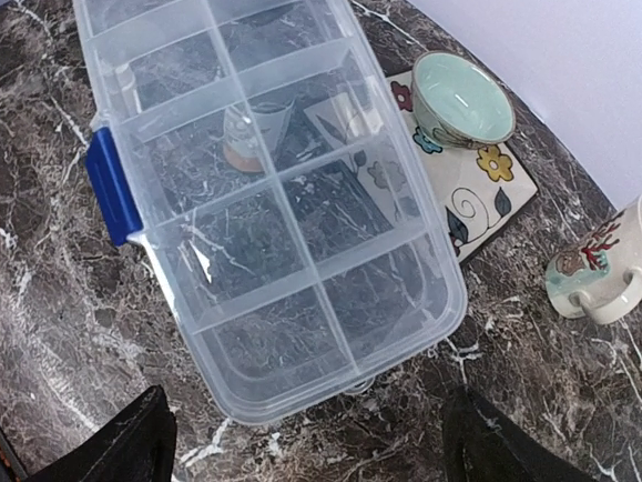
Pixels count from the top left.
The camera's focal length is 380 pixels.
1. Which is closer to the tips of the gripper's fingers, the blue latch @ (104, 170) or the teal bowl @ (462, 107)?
the blue latch
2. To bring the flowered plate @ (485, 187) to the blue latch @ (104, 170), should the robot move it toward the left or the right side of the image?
left
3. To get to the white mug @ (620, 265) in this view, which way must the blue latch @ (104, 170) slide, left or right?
right
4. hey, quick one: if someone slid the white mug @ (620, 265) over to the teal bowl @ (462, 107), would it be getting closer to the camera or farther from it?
farther
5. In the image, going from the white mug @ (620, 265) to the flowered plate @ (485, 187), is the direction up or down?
up
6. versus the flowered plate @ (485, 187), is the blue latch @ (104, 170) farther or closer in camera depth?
closer
